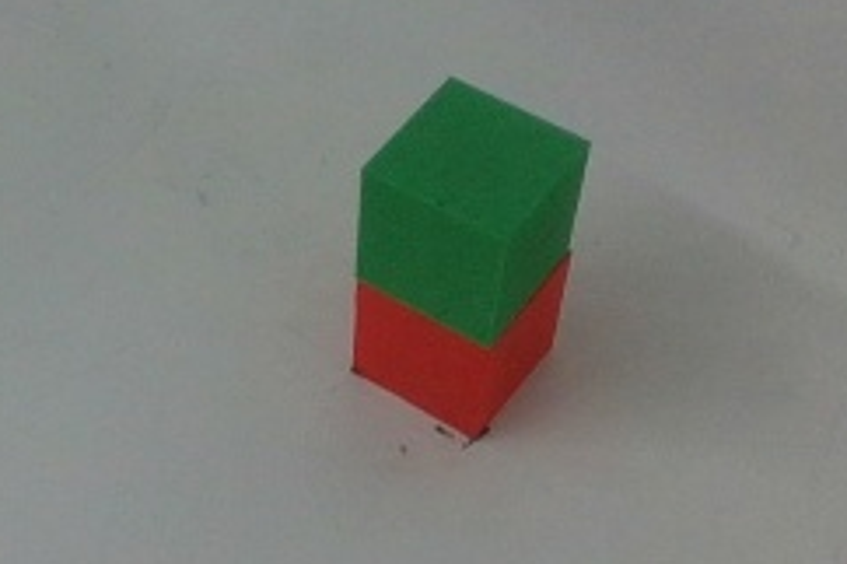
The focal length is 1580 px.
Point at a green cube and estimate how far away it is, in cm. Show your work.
Pixel: (477, 173)
Endpoints: (412, 308), (518, 110)
Apparent size = √((518 - 412)² + (308 - 110)²) = 225 px
Actual size ≈ 6.8 cm
Distance from the camera = focal length · actual size / apparent size = 1580 · 6.8 / 225 = 47.8 cm
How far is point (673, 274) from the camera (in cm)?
56.9
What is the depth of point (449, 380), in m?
0.508
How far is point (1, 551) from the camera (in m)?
0.493
